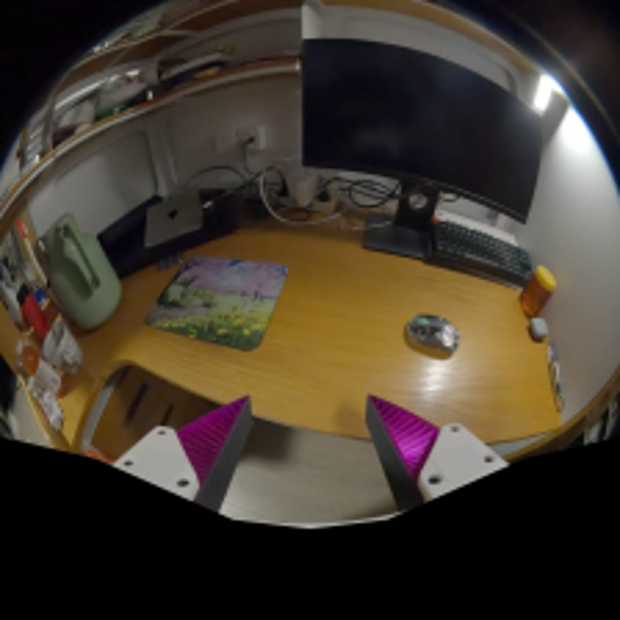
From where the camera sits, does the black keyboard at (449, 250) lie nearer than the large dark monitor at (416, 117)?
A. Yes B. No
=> B. No
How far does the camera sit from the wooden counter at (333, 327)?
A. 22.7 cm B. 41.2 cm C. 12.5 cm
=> B. 41.2 cm
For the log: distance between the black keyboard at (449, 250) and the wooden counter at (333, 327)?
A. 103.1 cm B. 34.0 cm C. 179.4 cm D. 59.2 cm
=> B. 34.0 cm
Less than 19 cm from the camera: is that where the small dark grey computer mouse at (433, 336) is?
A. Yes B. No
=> B. No
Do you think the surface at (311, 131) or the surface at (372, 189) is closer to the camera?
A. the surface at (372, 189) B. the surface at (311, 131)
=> B. the surface at (311, 131)
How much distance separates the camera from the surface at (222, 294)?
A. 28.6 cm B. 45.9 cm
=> B. 45.9 cm
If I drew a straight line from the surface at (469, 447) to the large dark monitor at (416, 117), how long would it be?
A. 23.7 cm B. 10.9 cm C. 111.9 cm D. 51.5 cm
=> D. 51.5 cm
